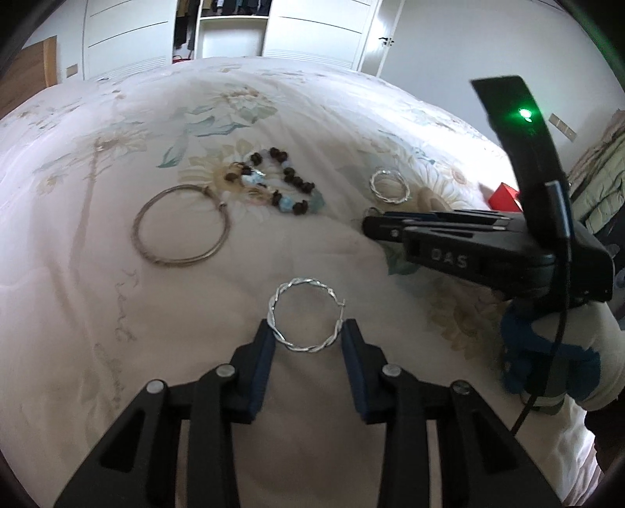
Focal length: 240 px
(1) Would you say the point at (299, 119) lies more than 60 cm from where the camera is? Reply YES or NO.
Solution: NO.
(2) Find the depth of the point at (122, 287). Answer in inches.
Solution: 4.2 in.
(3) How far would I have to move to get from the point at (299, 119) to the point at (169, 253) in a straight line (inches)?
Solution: 8.0 in.
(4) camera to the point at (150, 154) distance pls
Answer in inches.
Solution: 6.9 in.
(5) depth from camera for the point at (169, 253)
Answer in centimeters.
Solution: 12.9 cm.
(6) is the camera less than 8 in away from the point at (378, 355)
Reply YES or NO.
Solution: YES.
